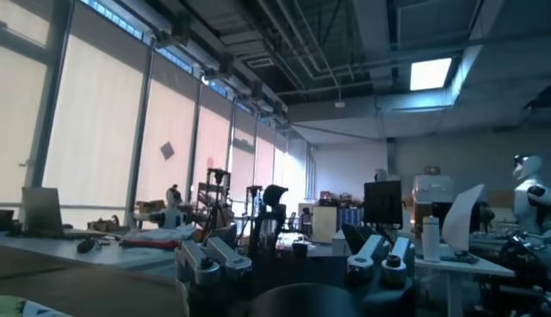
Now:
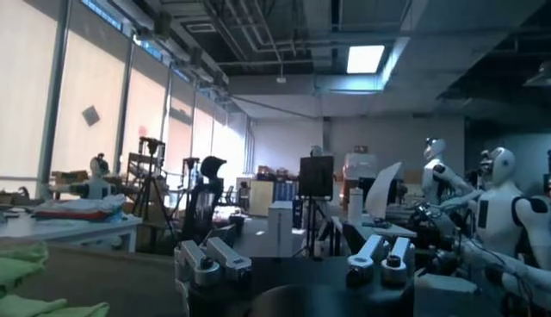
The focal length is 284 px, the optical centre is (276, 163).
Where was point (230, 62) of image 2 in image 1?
[288, 91]
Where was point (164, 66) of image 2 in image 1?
[228, 101]
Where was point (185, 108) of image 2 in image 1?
[247, 138]
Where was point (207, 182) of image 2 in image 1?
[269, 210]
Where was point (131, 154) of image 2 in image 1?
[200, 184]
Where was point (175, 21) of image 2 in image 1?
[237, 59]
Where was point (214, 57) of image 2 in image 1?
[273, 88]
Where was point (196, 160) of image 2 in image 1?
[259, 188]
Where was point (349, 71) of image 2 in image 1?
[412, 88]
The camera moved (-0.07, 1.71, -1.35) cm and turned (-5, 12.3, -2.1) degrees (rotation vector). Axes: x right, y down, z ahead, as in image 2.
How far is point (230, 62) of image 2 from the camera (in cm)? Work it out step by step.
In image 1: (288, 91)
Lens distortion: small
Corrected for the turn = (288, 91) rotated by (5, -12.3, 2.1) degrees = (229, 62)
Disparity in x = 229 - 230 = -1 px, too small to triangulate
Depth by eye: about 682.0 cm
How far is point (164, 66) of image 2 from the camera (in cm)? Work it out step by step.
In image 1: (228, 101)
Lens distortion: small
Corrected for the turn = (228, 101) rotated by (5, -12.3, 2.1) degrees = (163, 66)
Disparity in x = 163 - 164 = -1 px, too small to triangulate
Depth by eye: about 624.1 cm
